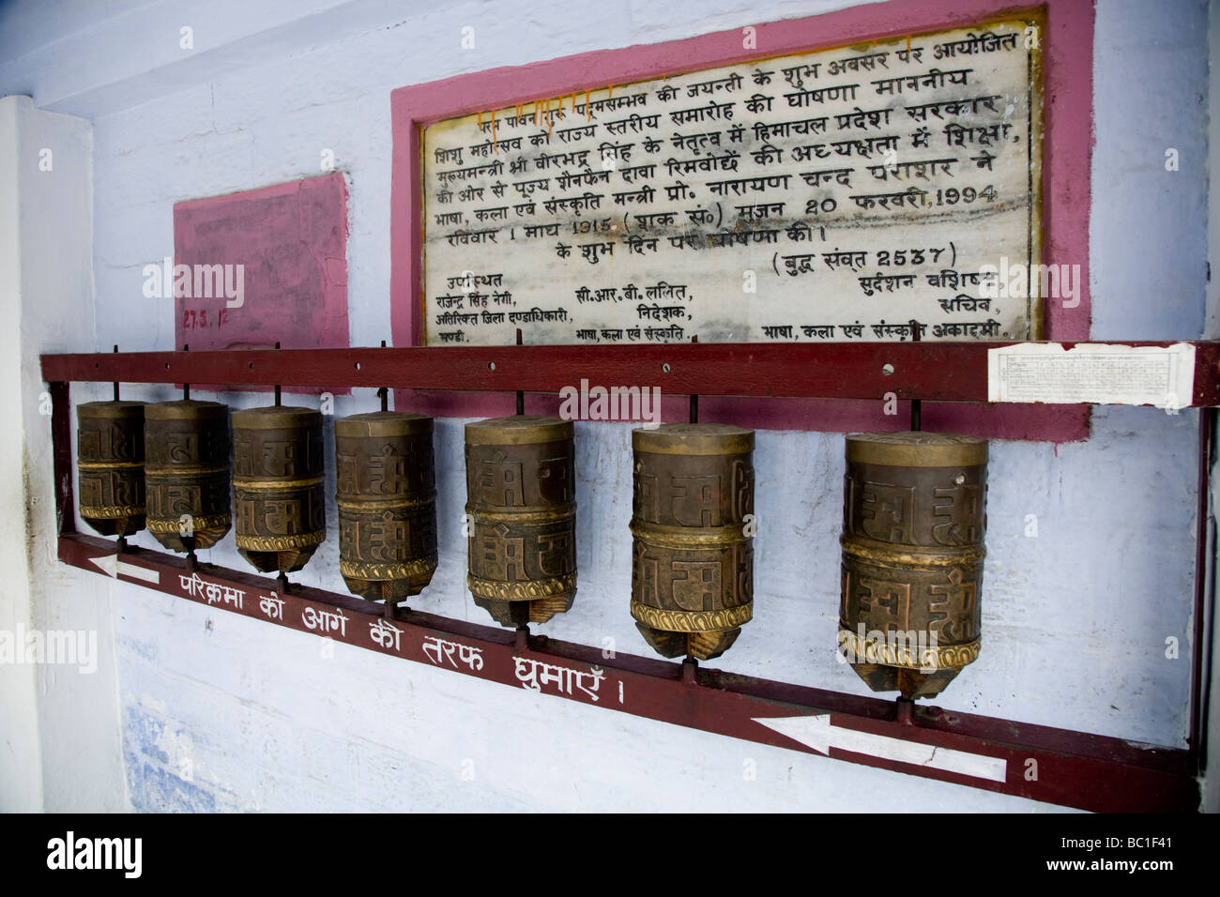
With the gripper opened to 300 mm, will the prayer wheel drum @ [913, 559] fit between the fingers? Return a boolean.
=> True
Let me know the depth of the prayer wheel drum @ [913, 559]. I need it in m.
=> 0.964
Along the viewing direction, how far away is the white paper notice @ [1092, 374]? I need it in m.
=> 0.925
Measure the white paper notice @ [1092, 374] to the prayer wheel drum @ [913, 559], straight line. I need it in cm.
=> 27.4
